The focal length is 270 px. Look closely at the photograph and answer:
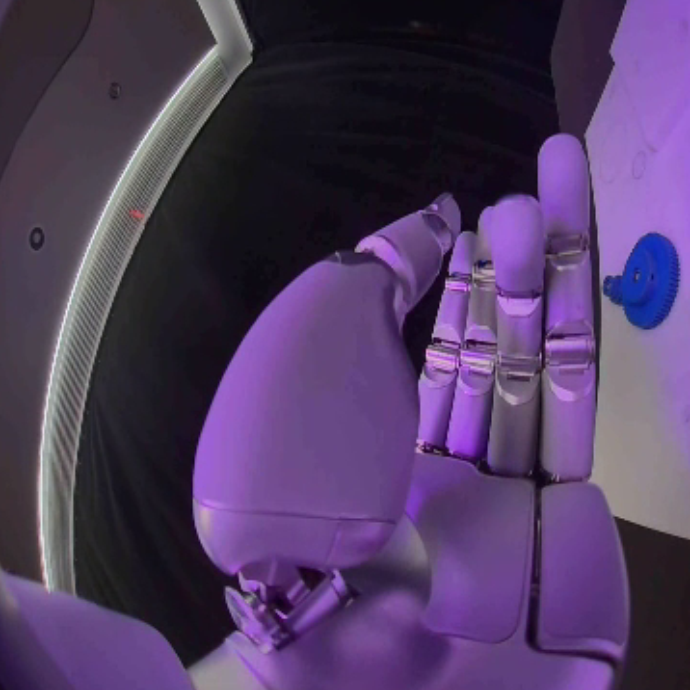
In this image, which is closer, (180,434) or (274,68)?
(180,434)

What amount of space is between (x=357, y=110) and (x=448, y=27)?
0.654m

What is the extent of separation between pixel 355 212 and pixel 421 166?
0.241 meters

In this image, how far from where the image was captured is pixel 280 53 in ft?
3.649

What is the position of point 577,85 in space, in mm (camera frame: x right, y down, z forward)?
(368, -335, 222)

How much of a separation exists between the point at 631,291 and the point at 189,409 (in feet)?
3.312

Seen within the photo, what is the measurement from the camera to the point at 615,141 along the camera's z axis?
0.451 feet

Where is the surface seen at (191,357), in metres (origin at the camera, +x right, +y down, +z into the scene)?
(-0.517, 0.046, 0.822)

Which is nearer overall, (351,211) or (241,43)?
(351,211)

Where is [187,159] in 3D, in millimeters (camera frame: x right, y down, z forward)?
(-827, -701, 1077)

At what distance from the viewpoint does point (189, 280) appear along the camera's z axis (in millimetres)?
885

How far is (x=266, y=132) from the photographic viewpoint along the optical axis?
0.945 m

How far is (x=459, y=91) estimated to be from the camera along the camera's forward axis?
2.419 feet

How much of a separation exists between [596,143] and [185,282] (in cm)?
115.1

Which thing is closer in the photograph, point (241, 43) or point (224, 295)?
point (224, 295)

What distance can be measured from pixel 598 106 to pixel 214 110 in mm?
1625

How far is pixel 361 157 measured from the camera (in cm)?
77.7

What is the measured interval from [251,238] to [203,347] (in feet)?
1.080

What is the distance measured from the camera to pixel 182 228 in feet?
3.152

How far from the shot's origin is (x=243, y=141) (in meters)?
0.974

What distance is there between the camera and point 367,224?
717 millimetres
